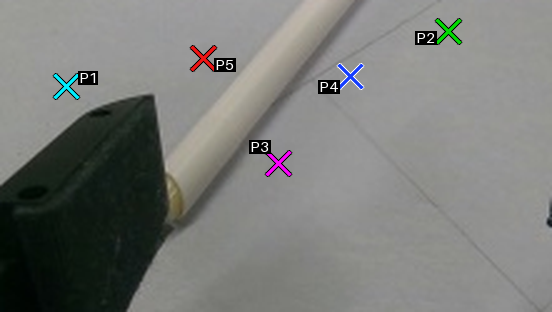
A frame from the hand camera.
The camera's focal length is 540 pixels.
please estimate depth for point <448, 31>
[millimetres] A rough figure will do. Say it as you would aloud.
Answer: one hundred seventy-three millimetres
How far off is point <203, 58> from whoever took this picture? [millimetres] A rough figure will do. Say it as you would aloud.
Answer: one hundred seventy millimetres
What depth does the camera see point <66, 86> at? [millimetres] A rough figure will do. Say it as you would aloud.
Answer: one hundred sixty-five millimetres
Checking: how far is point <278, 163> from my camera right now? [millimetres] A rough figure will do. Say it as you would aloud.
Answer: one hundred fifty millimetres
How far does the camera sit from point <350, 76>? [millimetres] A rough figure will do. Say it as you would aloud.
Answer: one hundred sixty-four millimetres
